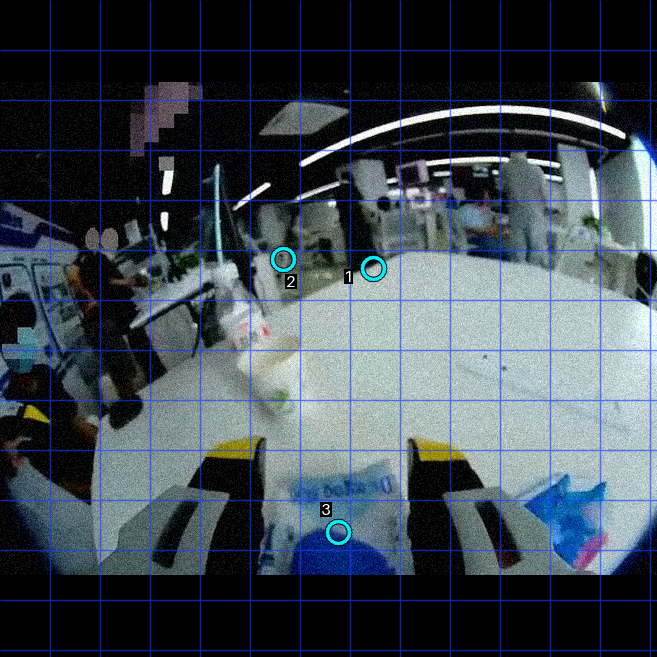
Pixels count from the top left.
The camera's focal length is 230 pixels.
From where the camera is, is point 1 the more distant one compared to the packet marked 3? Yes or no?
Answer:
Yes
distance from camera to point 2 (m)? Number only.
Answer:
2.588
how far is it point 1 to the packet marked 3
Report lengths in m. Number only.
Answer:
0.744
